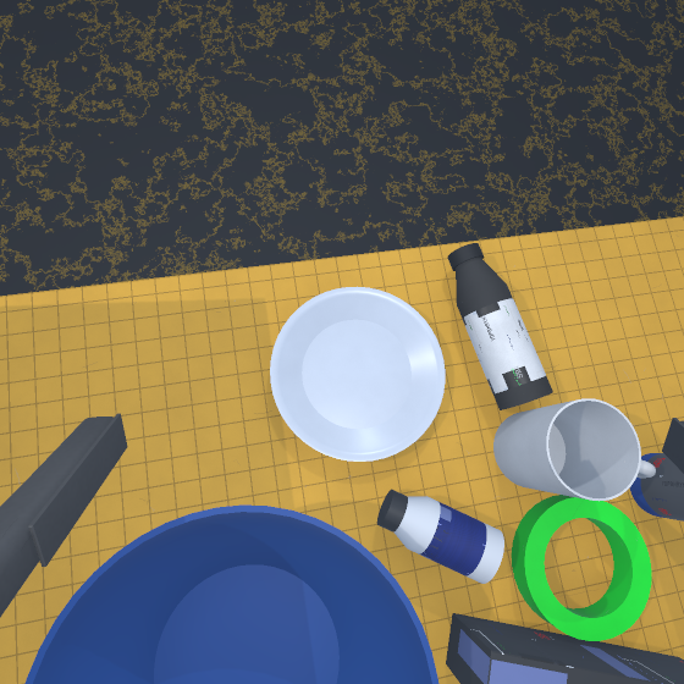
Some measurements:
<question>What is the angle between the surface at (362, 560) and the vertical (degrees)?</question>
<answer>22</answer>
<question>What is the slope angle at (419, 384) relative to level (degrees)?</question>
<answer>27</answer>
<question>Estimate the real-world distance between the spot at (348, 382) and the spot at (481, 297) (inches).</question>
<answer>5.4</answer>
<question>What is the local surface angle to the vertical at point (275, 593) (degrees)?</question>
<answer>90</answer>
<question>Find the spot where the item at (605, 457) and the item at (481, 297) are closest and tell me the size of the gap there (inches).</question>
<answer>0.3</answer>
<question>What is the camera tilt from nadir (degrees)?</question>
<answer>14</answer>
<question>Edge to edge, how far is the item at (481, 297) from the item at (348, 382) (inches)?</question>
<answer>1.1</answer>
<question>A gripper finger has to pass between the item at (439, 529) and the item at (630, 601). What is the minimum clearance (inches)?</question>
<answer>1.0</answer>
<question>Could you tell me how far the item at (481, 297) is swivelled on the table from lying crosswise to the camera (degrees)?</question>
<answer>70</answer>
